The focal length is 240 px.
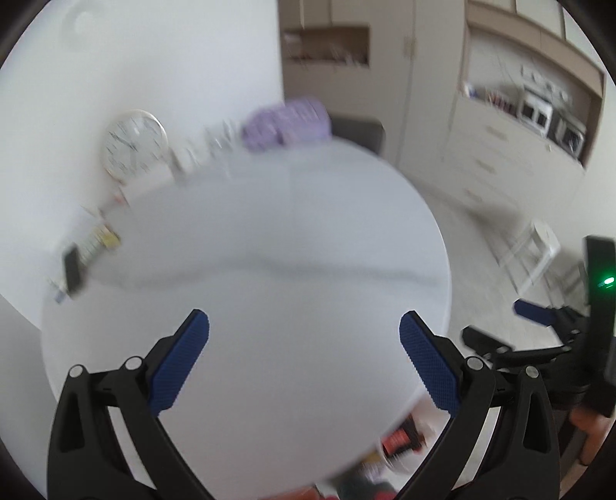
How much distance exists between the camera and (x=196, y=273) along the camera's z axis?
46.5cm

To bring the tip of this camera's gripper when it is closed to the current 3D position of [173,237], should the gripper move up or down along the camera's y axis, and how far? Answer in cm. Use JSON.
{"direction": "up", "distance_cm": 6.8}

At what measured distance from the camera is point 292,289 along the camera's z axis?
0.436m

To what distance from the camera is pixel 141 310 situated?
0.404 meters

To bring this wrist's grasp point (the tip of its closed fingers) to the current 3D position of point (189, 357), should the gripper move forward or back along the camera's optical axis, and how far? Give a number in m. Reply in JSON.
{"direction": "back", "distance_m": 0.040}

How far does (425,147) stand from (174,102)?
1.852m

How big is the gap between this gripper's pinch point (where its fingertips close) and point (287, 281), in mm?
320

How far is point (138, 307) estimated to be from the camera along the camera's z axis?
409 millimetres

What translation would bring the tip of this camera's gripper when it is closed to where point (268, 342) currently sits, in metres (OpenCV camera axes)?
(-0.058, 0.117, 0.238)

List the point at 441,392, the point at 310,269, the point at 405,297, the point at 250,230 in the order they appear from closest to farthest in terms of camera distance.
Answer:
the point at 441,392 < the point at 405,297 < the point at 310,269 < the point at 250,230

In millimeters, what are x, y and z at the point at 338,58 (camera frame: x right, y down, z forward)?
(351, -1954, 1798)

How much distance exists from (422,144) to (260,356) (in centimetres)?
201.7

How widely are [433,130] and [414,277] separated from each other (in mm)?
1709

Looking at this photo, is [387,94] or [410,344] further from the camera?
[387,94]

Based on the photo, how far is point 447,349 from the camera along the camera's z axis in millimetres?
77

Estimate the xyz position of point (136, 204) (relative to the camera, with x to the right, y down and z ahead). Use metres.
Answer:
(-0.577, -0.158, 0.657)

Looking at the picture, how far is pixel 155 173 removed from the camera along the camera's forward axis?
0.671 meters

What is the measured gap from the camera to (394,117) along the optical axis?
1713 mm

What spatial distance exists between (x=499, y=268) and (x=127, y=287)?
2.046m

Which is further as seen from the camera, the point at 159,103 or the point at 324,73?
the point at 324,73

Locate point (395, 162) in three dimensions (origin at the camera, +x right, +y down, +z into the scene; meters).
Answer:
(0.863, -0.829, 2.000)

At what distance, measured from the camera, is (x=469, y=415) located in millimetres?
44

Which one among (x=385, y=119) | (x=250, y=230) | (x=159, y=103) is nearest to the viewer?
(x=250, y=230)

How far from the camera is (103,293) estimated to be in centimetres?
42.8

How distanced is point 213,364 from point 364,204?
19.91 inches

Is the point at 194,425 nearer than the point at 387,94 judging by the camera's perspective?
Yes

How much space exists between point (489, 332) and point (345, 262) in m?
1.231
